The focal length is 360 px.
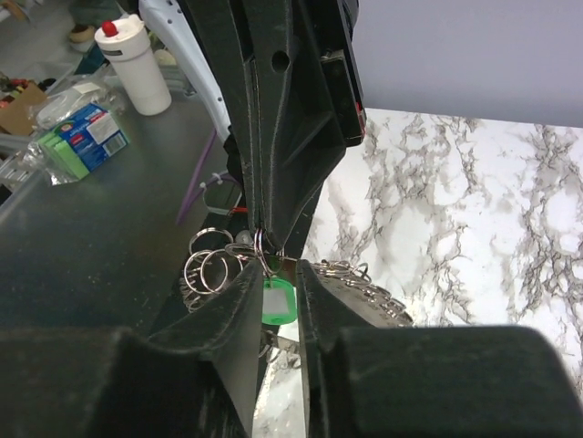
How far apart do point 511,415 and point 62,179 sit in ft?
2.462

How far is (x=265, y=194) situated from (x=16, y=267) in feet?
1.868

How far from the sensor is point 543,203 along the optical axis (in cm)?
51.9

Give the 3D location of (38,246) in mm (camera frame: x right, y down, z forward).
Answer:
(-405, 41, 561)

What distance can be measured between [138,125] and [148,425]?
0.776 meters

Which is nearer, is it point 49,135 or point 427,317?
point 427,317

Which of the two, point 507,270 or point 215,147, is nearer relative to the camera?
point 507,270

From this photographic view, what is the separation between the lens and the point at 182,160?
25.55 inches

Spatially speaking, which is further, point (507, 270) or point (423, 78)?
point (423, 78)

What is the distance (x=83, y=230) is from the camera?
57.3 cm

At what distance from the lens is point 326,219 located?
0.541 meters

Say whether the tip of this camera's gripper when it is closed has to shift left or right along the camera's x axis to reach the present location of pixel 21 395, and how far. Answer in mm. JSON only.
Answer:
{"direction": "left", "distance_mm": 17}

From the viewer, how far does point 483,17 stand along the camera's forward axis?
1.793 feet

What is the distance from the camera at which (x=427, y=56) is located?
0.614 metres

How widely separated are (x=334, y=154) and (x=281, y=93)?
0.177 ft

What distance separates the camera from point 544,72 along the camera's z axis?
584 millimetres

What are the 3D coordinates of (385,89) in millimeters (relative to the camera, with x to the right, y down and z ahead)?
(177, -252, 686)

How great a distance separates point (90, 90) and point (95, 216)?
27.5cm

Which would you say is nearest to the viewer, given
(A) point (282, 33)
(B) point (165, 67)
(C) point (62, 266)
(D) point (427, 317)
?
(A) point (282, 33)

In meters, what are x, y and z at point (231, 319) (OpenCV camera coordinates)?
(-0.015, 0.024, 0.086)

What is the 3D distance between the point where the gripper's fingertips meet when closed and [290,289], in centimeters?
1.9

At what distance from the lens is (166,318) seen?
468 mm

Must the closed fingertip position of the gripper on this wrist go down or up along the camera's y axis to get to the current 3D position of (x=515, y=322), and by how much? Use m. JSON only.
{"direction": "down", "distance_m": 0.102}

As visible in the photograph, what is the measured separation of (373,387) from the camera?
3.1cm

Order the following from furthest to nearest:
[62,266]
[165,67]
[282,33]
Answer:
1. [165,67]
2. [62,266]
3. [282,33]

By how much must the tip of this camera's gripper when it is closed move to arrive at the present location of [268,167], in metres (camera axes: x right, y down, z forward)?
(-0.005, -0.043, 0.008)
